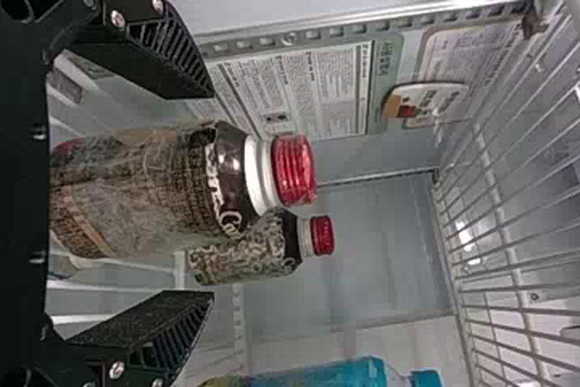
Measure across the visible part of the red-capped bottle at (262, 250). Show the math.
True span ≈ 12.9 cm
Opposite edges: (198, 280), (330, 220)
Span in pixels = √((330 - 198)² + (280 - 220)²) = 145 px
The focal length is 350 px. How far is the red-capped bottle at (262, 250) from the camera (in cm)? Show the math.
Distance = focal length × true span / span in pixels = 350 × 12.9 / 145 = 31.1 cm
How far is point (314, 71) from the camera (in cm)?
24.9
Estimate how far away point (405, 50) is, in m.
0.240
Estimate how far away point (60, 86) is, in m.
0.198
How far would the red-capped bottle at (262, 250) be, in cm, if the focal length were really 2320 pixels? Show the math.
Distance = focal length × true span / span in pixels = 2320 × 12.9 / 145 = 206.4 cm
